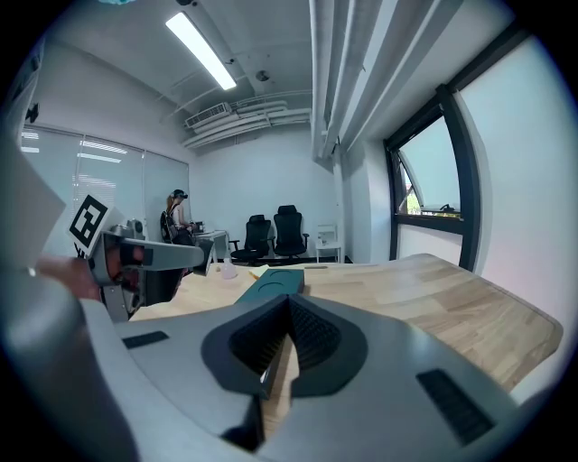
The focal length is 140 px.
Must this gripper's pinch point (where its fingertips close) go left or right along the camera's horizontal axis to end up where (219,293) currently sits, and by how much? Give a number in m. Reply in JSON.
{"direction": "left", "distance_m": 0.276}

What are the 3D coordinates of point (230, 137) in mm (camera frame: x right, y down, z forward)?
(-1304, -2023, 2571)

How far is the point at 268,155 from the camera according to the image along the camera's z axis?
2.517 m

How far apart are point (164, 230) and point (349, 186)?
3.219m

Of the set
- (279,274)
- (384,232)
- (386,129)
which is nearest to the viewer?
(279,274)

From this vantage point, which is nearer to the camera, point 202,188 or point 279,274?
point 279,274

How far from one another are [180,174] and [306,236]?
9.579 ft

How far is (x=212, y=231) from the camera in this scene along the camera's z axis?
267.8 centimetres

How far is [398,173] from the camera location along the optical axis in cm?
123.1

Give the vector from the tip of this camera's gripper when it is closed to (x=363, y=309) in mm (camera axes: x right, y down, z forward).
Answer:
(222, 181, 229)

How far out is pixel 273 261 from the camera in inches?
104.08

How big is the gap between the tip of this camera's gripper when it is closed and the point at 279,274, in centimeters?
39.5

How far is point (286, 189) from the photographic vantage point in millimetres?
2552

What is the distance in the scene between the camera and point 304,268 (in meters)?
0.687

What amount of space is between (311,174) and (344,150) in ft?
2.436

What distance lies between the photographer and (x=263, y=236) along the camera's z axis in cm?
248.1

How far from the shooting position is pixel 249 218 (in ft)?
8.600

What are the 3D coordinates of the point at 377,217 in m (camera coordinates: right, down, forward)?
(0.995, -0.131, 1.382)

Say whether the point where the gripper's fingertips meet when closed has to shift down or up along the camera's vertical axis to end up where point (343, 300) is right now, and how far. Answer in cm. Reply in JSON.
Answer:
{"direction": "down", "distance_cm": 17.7}

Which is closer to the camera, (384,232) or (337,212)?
(384,232)

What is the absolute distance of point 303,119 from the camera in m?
2.074

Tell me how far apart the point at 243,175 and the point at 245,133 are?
0.952m

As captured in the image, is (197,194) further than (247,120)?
Yes

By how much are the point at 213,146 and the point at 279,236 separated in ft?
8.445

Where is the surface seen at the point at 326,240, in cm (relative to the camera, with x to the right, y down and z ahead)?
(64.8, 20.9, 234.6)

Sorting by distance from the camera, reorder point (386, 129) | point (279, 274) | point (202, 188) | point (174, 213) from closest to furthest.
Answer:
1. point (279, 274)
2. point (386, 129)
3. point (174, 213)
4. point (202, 188)

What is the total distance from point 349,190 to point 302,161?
3.405 ft
